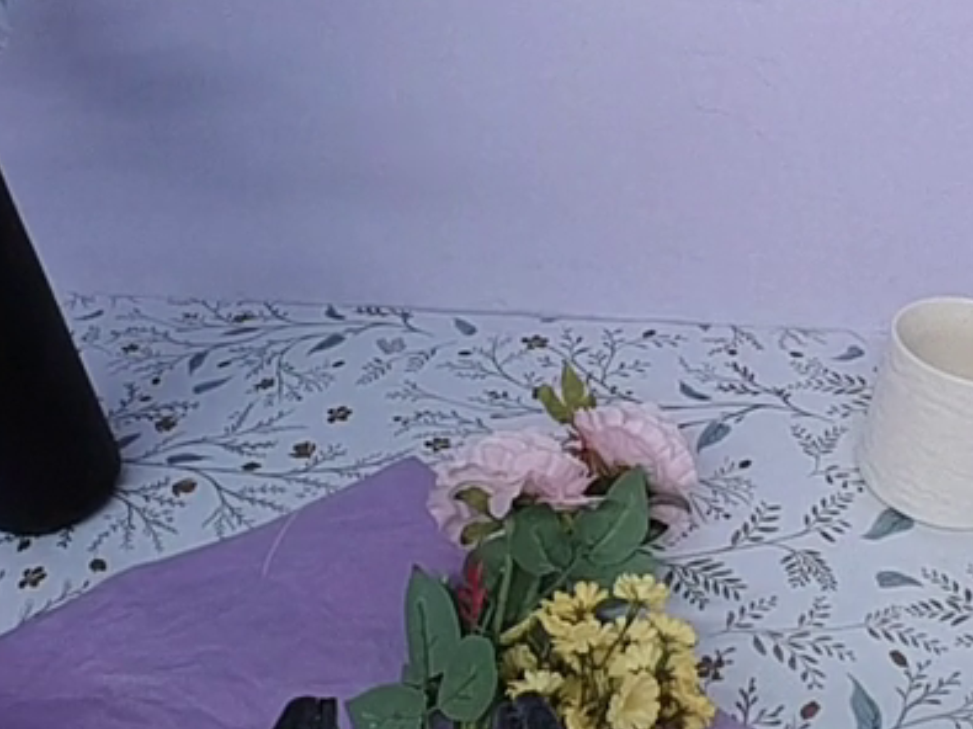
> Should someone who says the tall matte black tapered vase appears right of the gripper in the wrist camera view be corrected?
Yes.
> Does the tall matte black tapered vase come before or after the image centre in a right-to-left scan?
After.
